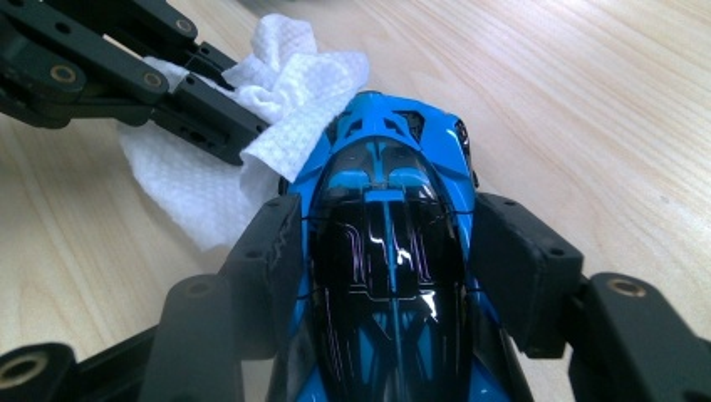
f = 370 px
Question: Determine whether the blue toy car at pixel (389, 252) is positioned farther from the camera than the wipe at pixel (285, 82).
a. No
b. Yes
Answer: a

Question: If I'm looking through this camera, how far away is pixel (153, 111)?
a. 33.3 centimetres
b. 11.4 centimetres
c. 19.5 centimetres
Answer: b

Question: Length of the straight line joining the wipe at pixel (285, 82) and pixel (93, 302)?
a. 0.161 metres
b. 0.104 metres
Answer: b

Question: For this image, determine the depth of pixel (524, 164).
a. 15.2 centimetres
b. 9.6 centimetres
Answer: a

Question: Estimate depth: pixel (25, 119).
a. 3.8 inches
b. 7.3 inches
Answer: a

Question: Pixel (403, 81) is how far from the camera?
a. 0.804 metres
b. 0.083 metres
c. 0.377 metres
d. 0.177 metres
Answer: d

